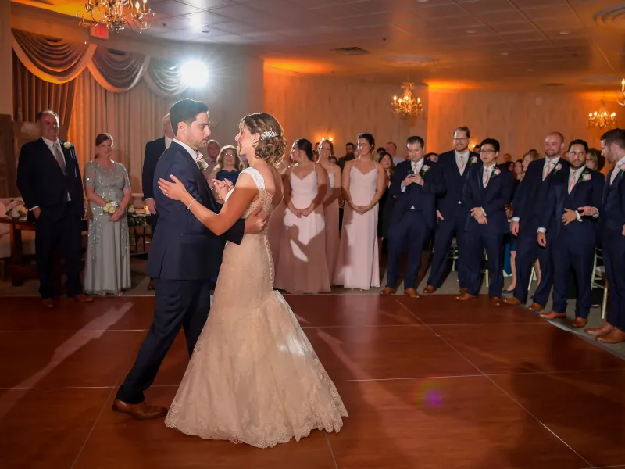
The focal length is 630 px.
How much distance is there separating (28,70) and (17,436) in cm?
782

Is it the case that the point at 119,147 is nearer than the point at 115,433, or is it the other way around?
the point at 115,433

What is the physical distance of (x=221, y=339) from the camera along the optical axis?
10.3 feet

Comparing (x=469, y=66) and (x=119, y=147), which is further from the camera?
(x=469, y=66)

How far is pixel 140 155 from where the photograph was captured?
11.8m

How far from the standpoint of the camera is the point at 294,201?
23.0 feet

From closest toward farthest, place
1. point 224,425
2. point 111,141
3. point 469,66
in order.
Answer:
point 224,425 → point 111,141 → point 469,66

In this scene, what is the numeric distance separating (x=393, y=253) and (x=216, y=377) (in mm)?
4134

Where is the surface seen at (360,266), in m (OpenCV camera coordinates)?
(0.56, 0.37, 7.29)

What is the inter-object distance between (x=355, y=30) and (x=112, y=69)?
4.24 m

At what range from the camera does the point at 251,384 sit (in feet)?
10.0

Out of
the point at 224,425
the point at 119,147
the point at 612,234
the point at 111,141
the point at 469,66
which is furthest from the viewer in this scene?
the point at 469,66

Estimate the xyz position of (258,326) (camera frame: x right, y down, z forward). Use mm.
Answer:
(-272, 460, 3155)

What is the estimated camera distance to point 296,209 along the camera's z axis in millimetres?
6976

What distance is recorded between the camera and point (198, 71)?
12238 mm

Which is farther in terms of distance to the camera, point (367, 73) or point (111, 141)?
point (367, 73)

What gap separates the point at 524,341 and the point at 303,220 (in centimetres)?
285

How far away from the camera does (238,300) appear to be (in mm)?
3203

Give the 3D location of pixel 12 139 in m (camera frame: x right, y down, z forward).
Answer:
(-4.09, -1.29, 8.63)

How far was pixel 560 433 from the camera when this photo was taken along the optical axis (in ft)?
11.0

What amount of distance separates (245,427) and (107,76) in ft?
30.1

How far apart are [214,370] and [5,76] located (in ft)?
24.2

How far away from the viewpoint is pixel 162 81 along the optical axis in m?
11.8
